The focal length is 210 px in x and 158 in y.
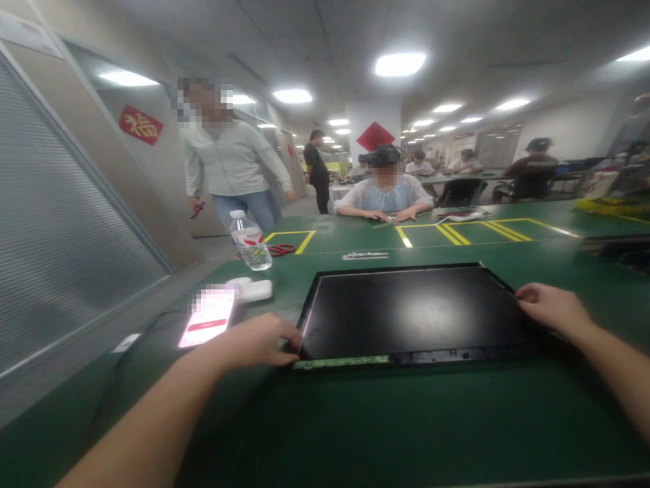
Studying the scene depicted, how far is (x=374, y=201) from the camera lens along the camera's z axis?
123.0 centimetres

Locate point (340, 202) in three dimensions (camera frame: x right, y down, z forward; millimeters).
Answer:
(101, -329, 1288)

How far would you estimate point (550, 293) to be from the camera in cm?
28.1

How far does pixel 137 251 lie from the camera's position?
75.75 inches

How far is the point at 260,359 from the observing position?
0.973 ft

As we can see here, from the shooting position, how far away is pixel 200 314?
474 millimetres

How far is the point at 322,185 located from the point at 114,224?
2135mm

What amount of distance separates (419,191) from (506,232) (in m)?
0.629

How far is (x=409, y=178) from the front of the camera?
3.856ft

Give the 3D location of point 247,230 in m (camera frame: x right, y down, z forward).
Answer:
(-0.196, -0.047, 0.617)

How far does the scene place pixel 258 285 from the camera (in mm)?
549

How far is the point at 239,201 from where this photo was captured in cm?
174.3

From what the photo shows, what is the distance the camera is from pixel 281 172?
1526mm

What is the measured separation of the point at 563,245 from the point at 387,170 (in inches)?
33.98

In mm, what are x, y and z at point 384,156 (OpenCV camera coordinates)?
(311, -602, 1059)
